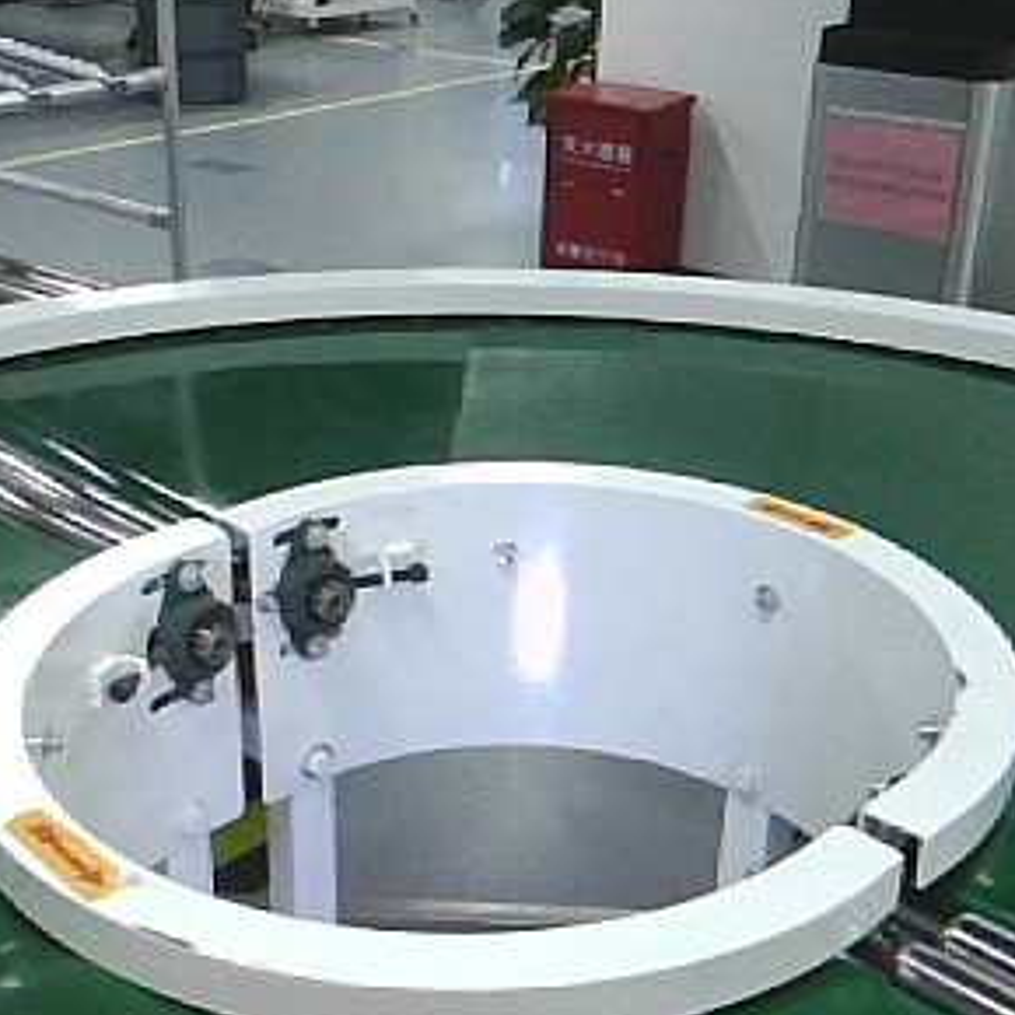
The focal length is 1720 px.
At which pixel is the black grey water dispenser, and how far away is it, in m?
(943, 159), 3.312 m
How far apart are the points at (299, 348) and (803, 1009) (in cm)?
109.9
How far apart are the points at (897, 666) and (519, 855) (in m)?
1.234
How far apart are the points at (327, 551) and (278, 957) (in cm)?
50.9
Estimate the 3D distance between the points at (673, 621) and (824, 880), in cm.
47.9
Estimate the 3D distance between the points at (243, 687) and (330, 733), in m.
0.100
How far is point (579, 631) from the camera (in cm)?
132.4
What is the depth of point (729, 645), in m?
1.268
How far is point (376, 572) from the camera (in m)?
1.276
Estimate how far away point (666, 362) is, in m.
1.754
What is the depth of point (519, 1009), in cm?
76.0
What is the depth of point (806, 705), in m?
1.229
